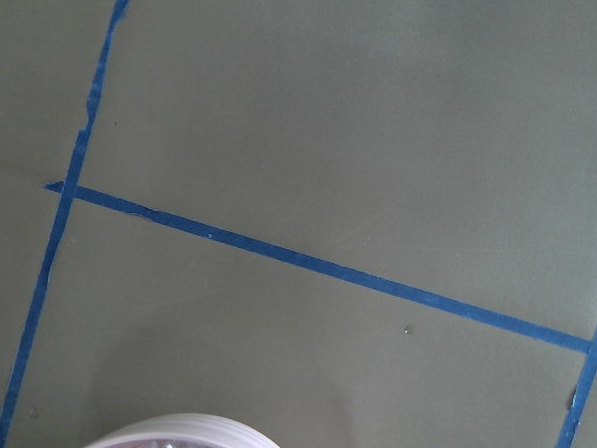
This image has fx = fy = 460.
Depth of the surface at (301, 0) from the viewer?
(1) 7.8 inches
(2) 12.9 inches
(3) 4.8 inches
2
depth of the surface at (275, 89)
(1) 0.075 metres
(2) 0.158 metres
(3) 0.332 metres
3
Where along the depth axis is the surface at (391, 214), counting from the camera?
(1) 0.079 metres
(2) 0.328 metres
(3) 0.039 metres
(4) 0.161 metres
2
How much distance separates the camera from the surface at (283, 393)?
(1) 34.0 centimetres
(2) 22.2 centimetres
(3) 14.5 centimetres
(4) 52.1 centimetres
1
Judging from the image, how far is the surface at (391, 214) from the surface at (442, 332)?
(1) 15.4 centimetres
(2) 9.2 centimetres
2
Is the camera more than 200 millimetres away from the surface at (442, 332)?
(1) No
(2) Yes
2
